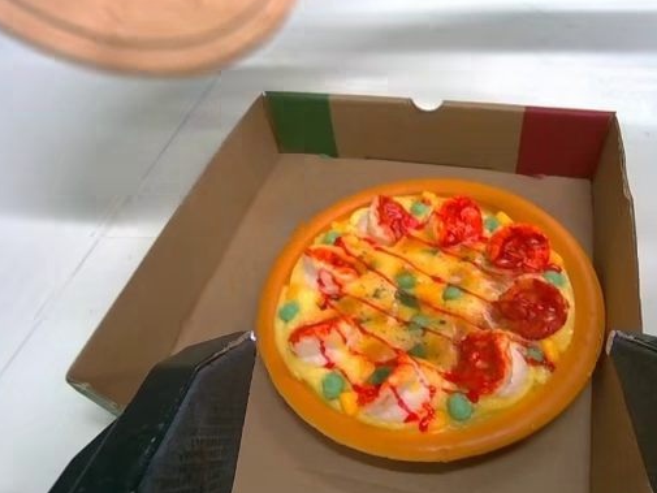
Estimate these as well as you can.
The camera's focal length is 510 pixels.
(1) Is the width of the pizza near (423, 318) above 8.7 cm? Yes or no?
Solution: Yes.
